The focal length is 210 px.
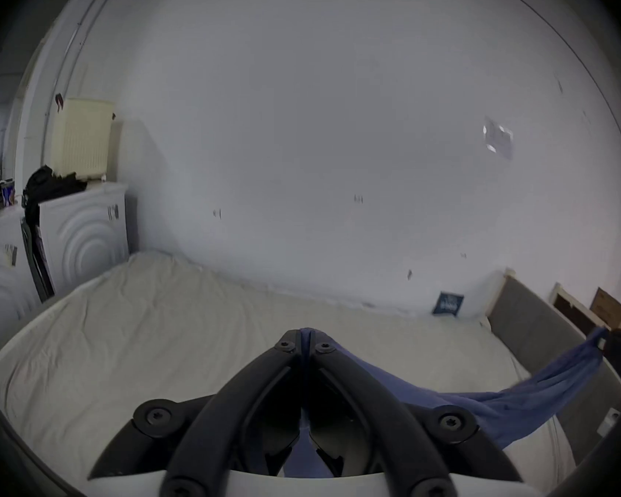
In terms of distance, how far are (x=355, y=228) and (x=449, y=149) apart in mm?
574

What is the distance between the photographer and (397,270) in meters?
0.94

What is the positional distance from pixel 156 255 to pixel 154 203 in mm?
325

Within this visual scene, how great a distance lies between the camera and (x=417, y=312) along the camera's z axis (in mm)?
962

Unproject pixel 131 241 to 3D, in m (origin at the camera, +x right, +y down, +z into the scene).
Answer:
(-1.209, -0.032, 1.080)

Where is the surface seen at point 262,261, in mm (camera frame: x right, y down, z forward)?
(-234, 63, 1000)

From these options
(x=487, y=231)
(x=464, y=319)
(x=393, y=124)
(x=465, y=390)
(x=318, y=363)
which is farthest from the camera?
(x=464, y=319)

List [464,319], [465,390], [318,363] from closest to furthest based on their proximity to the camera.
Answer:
[318,363] < [465,390] < [464,319]

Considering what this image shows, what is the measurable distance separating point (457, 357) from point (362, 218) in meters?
0.72

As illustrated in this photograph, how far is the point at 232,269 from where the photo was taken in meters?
1.03

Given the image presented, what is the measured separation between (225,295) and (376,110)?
98.9 centimetres

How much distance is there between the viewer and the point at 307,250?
3.138 ft

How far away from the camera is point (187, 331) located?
55.8 cm

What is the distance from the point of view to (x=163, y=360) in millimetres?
432

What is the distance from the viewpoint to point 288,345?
0.09 meters

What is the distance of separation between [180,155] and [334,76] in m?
0.84

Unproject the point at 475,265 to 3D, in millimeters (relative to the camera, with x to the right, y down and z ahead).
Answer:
(877, 100, 892)

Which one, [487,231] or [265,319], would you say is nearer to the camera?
[265,319]

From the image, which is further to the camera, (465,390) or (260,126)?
(260,126)

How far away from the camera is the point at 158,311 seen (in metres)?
0.59

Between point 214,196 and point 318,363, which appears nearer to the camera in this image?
point 318,363

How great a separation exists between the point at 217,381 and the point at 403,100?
1.19 meters

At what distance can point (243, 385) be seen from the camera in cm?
6.2
